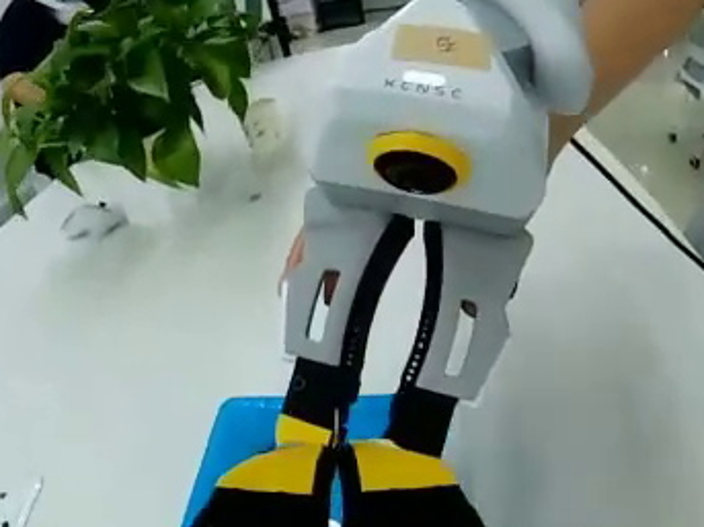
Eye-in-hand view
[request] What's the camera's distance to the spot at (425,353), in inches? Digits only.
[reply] 5.7
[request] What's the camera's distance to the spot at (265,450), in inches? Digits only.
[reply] 10.2
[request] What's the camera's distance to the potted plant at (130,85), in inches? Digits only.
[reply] 14.7
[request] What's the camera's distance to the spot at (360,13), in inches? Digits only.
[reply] 215.4
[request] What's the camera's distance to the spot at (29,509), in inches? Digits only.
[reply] 9.0
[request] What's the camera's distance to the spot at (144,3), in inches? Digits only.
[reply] 16.5
